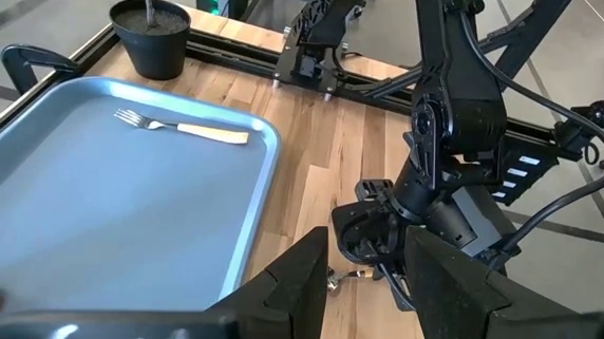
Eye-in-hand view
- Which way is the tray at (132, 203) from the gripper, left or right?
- Left
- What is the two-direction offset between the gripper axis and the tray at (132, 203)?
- Left 0.289 m, down 0.125 m
